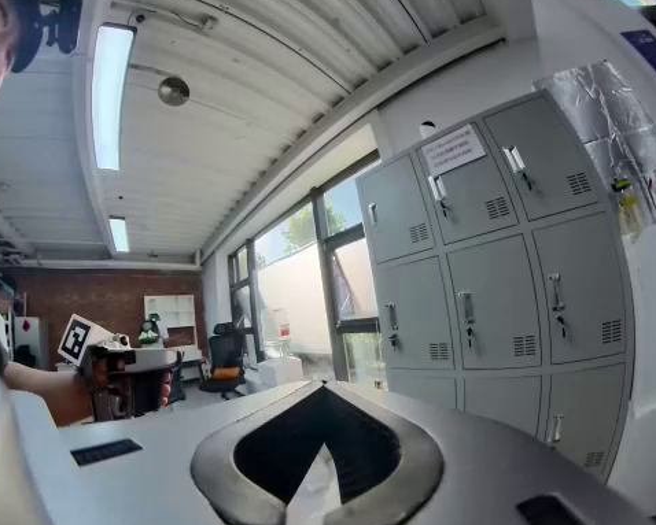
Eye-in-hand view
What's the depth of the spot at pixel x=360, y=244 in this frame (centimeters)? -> Looks like 190.4 cm.
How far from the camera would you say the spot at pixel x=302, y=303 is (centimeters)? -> 236.4 cm.
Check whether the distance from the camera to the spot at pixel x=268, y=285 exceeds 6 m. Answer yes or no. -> No
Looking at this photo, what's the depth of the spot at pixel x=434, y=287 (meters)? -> Approximately 0.706 m.
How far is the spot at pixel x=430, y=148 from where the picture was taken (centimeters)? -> Around 74.2 cm.
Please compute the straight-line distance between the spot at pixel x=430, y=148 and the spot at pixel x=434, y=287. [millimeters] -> Roughly 555 mm in a straight line.
